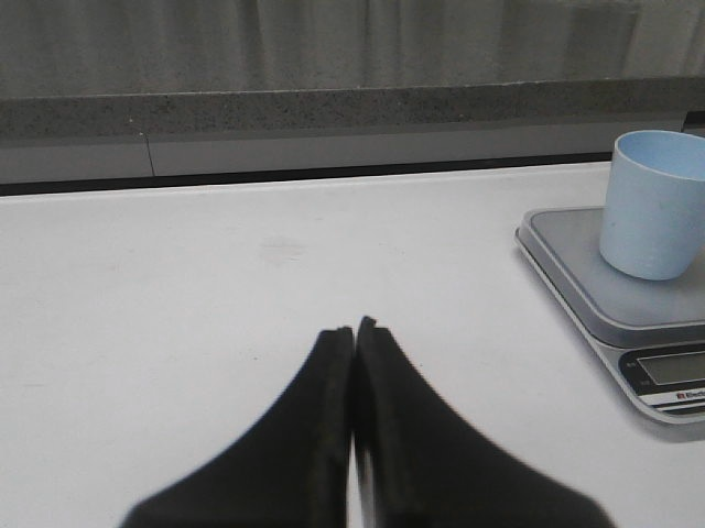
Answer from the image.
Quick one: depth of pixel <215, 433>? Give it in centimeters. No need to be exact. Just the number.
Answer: 30
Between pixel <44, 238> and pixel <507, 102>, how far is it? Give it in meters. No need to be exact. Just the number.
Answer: 0.45
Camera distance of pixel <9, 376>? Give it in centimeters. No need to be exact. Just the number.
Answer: 33
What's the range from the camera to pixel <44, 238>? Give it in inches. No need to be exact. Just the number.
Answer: 18
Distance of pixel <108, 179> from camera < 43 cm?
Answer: No
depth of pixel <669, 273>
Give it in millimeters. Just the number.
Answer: 363
